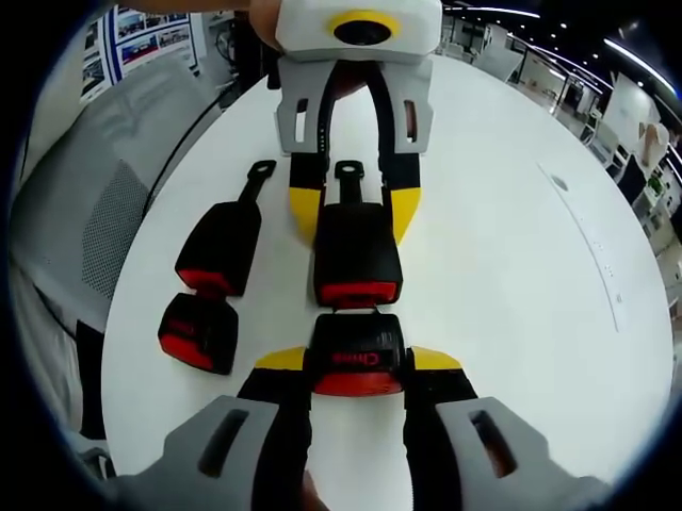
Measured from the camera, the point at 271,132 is 28.0 centimeters away.
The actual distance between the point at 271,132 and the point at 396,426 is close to 35.9 centimeters.
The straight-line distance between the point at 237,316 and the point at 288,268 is 5.2 centimeters.
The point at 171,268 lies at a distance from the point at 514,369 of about 29.6 centimeters.
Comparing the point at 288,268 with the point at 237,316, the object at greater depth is the point at 288,268.
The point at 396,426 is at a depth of 10.5 centimeters.
